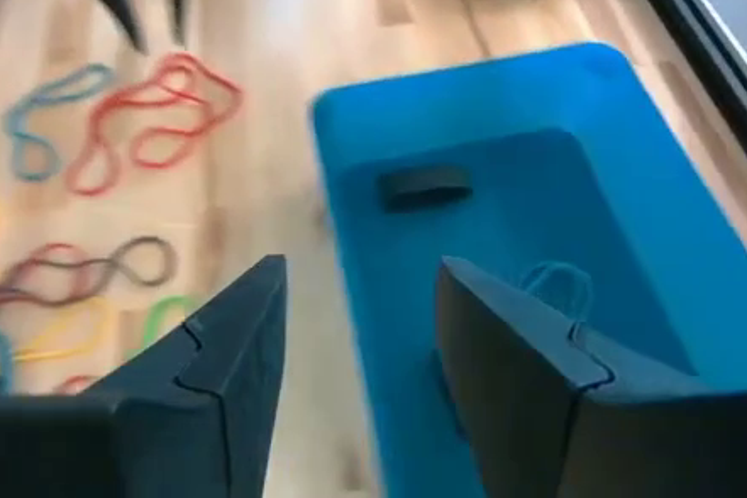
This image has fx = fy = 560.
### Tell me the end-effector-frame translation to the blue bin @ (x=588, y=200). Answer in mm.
Move 158 mm right, 71 mm down and 223 mm forward.

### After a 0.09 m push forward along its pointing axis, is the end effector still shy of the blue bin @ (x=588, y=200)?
Yes

